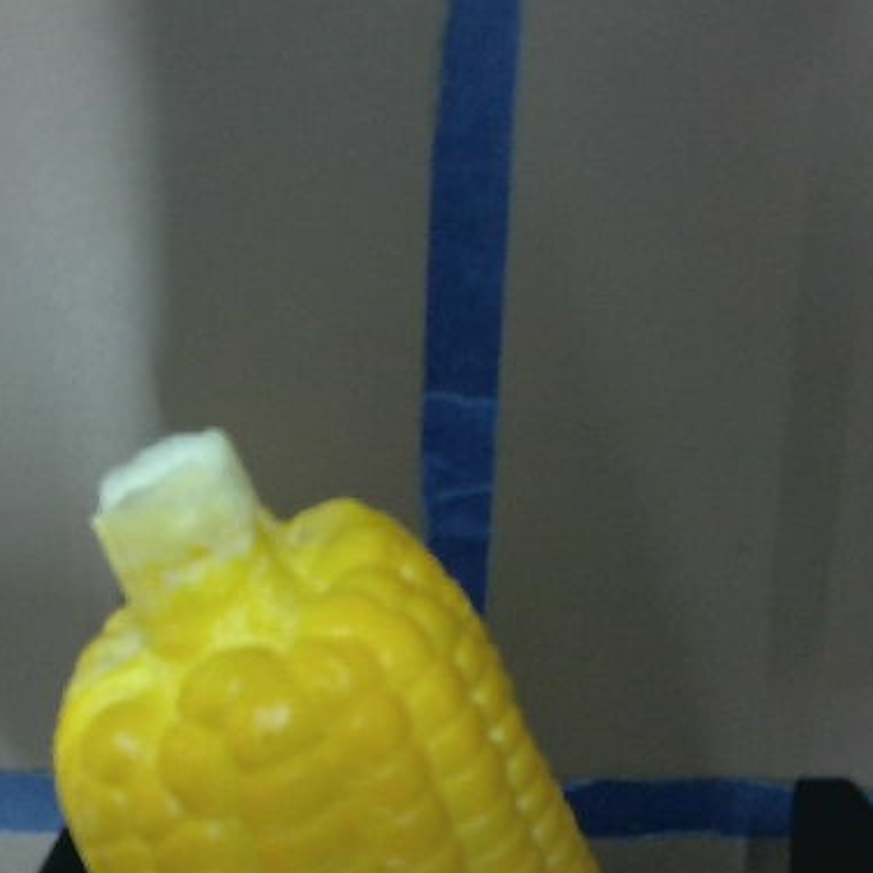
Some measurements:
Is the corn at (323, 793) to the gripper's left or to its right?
Confirmed: left.

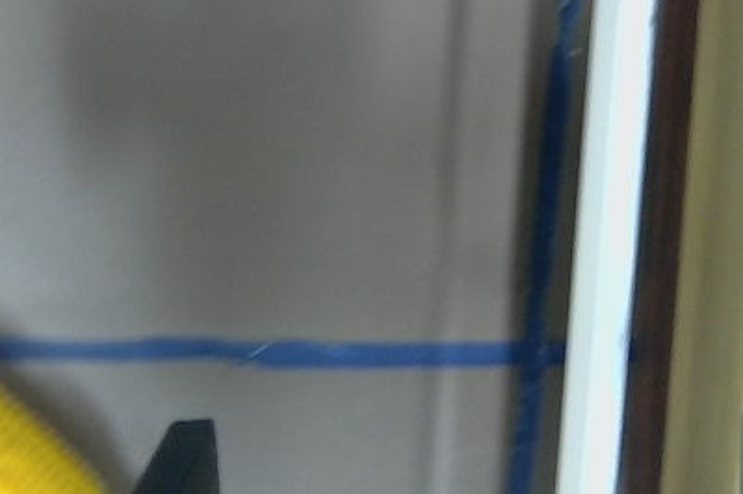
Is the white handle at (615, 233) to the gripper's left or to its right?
Confirmed: right.

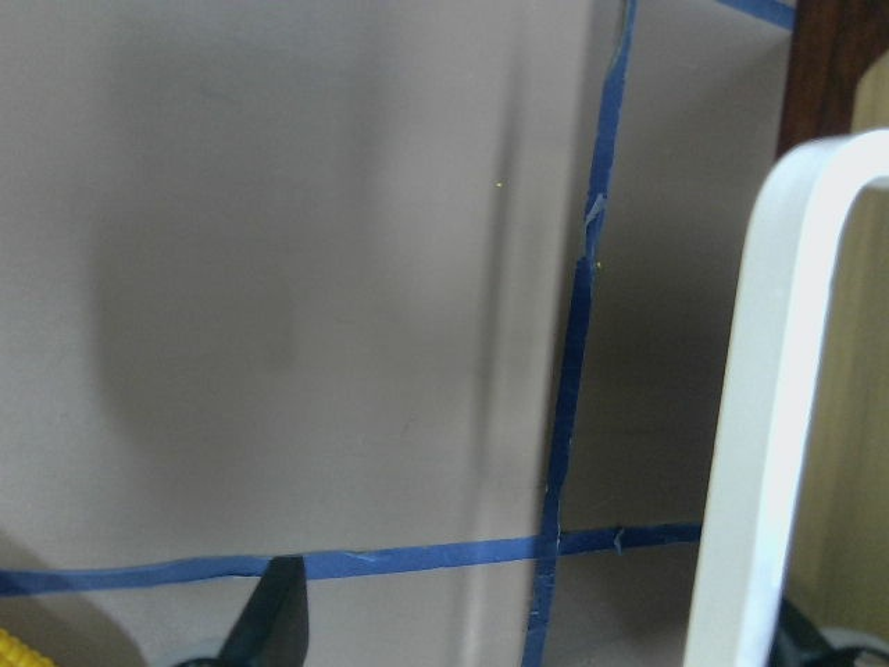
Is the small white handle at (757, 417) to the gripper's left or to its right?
Confirmed: right.

